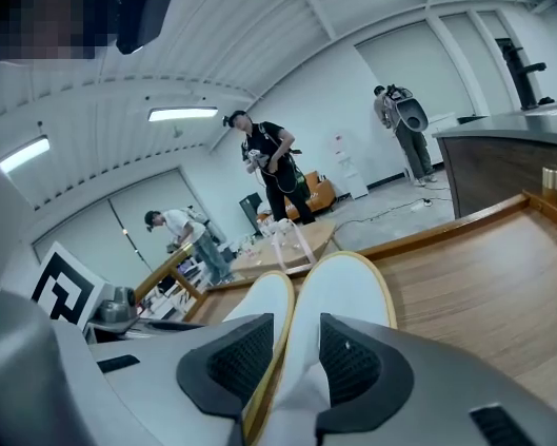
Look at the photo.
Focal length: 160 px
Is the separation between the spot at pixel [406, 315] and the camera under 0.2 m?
yes
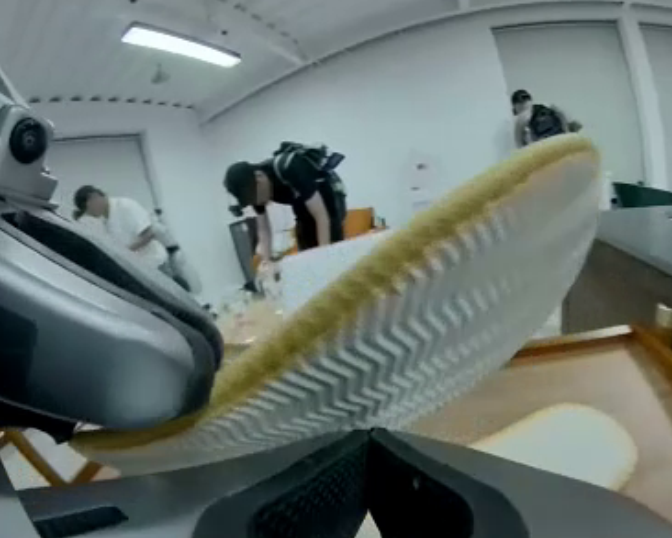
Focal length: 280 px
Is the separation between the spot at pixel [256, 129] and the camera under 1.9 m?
no
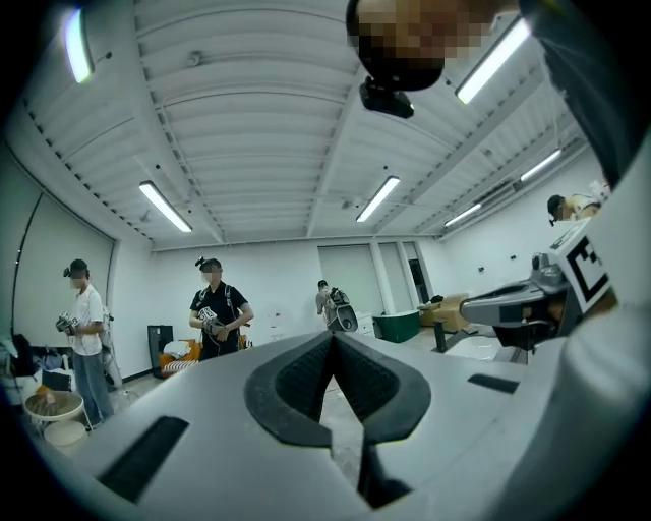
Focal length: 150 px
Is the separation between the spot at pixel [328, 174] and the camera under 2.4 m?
yes
